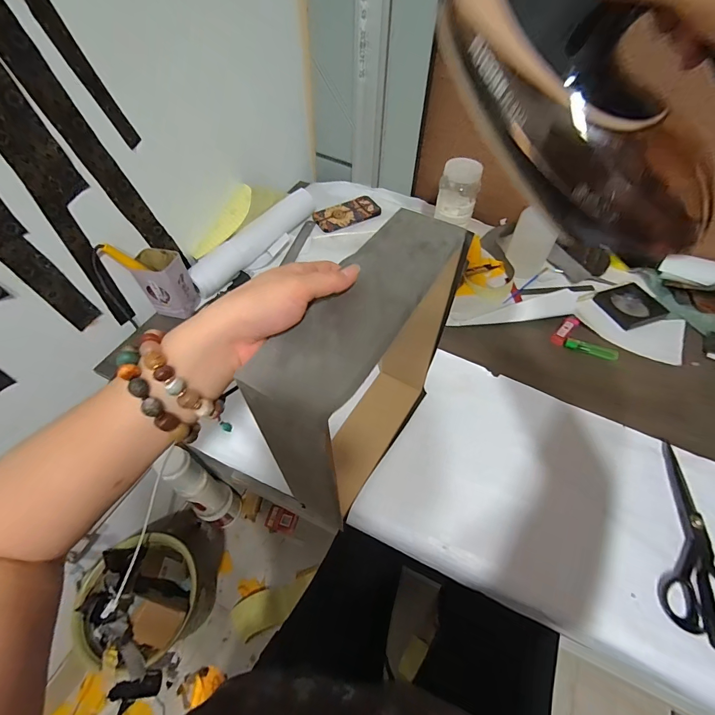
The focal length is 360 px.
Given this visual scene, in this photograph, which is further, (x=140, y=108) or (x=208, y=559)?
(x=208, y=559)

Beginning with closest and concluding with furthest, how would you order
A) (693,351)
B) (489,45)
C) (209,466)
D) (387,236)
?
(489,45), (387,236), (693,351), (209,466)

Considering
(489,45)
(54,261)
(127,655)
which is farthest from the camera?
(127,655)

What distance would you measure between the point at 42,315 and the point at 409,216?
1.866ft

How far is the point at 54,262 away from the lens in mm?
539

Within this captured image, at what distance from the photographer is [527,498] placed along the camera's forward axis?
1.610 feet

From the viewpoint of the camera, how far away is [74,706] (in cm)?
90.0

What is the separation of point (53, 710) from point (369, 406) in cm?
116.1

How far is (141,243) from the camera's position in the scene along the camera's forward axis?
651 millimetres

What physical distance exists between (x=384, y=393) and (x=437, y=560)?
246 millimetres

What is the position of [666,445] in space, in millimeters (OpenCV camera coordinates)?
(453, 129, 530)

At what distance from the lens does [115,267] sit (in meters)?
0.619

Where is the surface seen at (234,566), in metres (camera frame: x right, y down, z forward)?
(-0.367, 0.620, 1.073)

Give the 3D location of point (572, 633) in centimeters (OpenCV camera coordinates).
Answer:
(25.4, 32.7, 42.8)

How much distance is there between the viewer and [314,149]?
3.197 feet

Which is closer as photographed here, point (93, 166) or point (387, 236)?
point (387, 236)

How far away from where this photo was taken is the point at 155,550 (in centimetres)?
92.0

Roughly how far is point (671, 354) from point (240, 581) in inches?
46.47

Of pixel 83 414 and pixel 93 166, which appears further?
pixel 93 166

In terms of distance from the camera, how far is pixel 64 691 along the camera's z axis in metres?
0.915

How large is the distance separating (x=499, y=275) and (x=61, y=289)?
0.783m

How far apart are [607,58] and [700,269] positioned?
701mm

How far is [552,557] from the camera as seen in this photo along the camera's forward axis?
0.464 m
